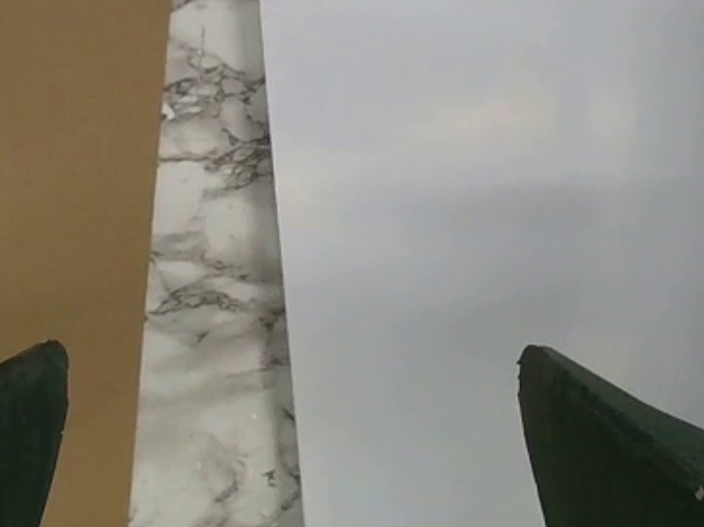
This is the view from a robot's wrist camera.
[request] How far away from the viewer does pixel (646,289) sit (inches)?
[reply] The camera is 18.2 in from pixel (646,289).
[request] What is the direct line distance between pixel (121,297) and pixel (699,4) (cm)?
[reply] Straight line: 37.7 cm.
